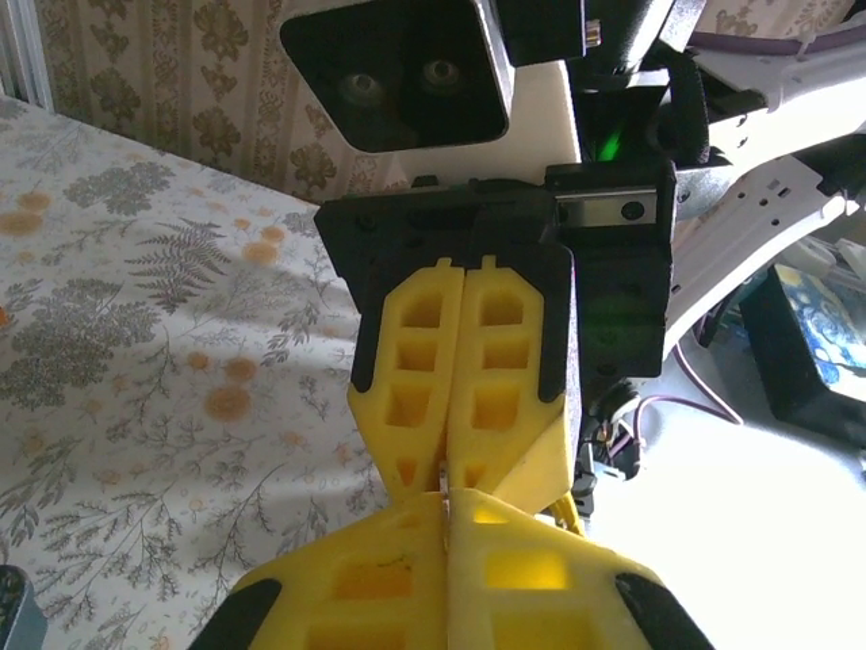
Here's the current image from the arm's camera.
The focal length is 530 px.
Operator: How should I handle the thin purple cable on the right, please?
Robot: Please move it gently without pulling or sharply bending it, and keep it clear of the arm's moving parts.
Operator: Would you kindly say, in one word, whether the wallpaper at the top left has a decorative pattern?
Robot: Yes
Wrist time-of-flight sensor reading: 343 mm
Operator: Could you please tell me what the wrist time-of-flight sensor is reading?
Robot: The wrist time-of-flight sensor is reading 343 mm.
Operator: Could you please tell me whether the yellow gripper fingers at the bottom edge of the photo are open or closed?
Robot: They look closed, or very nearly so, with the two fingers meeting in the middle.
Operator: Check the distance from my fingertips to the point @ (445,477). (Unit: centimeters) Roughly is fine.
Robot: 2 centimetres
